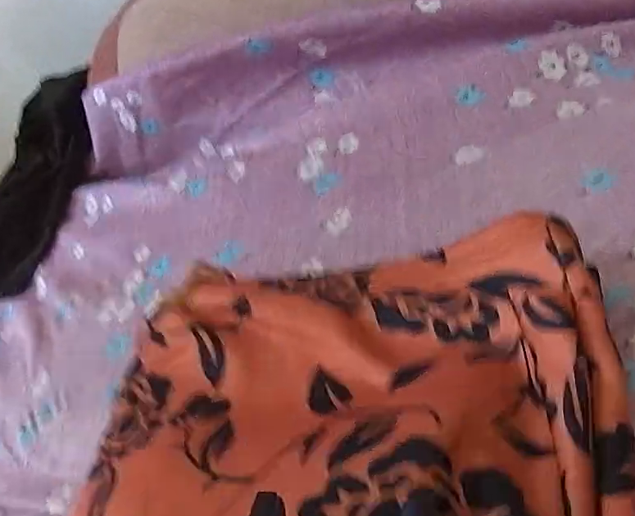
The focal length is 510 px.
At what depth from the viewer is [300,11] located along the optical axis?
453mm

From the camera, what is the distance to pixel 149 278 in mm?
412

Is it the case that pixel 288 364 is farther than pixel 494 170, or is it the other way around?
pixel 494 170

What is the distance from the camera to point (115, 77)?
0.543 meters

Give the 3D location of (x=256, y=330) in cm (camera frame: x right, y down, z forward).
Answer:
(-2.7, 3.2, 22.3)

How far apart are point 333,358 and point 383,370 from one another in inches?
0.88

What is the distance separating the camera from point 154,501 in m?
0.175

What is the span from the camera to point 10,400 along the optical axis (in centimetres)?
39.7

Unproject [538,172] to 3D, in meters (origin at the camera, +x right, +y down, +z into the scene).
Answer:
(0.137, -0.060, 0.296)

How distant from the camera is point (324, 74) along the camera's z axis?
1.591 ft

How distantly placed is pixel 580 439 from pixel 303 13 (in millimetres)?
442

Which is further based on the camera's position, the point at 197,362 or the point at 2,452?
the point at 2,452

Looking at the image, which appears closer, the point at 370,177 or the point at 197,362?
the point at 197,362

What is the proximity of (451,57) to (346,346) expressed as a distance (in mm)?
320

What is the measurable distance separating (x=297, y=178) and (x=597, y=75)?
263 mm

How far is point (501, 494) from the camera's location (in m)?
0.134

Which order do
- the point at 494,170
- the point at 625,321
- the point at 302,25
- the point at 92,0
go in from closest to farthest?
the point at 625,321 → the point at 494,170 → the point at 302,25 → the point at 92,0

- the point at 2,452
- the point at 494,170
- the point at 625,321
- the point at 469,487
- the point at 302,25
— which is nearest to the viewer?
the point at 469,487

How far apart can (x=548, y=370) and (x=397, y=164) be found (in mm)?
231

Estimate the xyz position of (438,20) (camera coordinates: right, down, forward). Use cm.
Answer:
(10.1, -21.5, 40.2)

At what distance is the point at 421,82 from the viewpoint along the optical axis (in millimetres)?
413

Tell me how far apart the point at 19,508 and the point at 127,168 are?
1.403 feet

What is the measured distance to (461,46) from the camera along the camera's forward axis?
409mm
